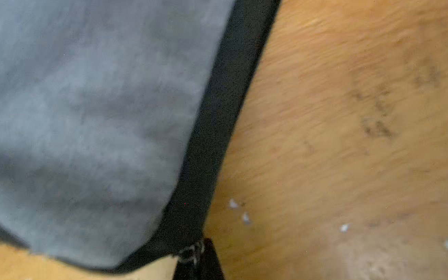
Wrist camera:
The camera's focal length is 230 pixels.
Now determine: the spot at pixel (311, 88) or the spot at pixel (119, 46), which is farther from the camera?
spot at pixel (311, 88)
Estimate how far from the lens the spot at pixel (341, 165) is. I need it in cm.
10.5
In this picture, how far from the camera is the spot at pixel (314, 125)? I need it in cm.
10.6
Depth estimate for the spot at pixel (228, 129), please. I need it in cm.
10.4
what is distance of the spot at pixel (39, 132) to the camera
I need it in cm.
8.0
camera to the spot at pixel (304, 181) distance pls
I need it in cm.
10.5
